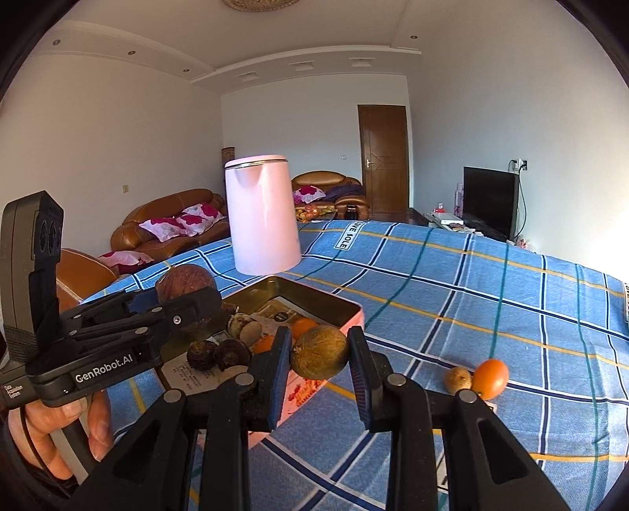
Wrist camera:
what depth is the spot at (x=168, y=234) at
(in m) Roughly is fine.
1.97m
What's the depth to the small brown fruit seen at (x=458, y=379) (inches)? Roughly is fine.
7in
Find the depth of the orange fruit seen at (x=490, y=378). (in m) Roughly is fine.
0.15m
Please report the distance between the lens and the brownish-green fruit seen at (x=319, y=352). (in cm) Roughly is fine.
10cm
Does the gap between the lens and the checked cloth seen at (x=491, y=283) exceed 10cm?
yes
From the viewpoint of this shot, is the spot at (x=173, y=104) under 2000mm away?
no
